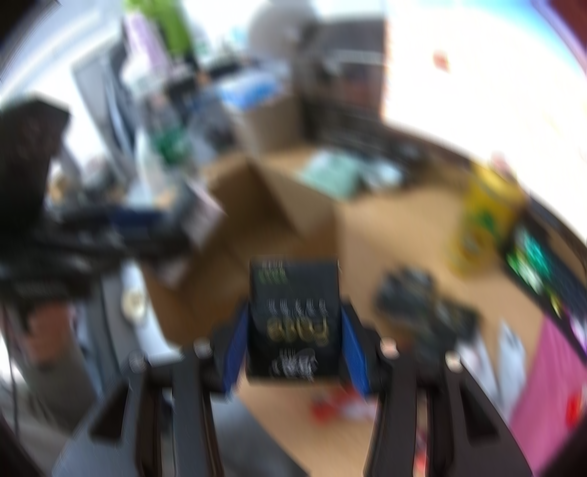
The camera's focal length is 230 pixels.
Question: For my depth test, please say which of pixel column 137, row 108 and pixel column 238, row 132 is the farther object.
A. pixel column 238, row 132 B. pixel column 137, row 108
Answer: A.

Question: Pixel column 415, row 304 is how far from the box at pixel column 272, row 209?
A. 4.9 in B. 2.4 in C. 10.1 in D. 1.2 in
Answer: C.

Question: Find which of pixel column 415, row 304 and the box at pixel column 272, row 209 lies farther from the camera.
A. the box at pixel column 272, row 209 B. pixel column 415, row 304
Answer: A.

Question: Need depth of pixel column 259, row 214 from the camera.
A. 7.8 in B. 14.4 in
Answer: B.

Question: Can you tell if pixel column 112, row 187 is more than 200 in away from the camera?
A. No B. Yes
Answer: A.

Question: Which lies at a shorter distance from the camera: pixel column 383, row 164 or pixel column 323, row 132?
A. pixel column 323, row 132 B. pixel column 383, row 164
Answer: B.

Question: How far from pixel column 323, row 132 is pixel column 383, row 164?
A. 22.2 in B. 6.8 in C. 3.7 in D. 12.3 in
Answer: B.

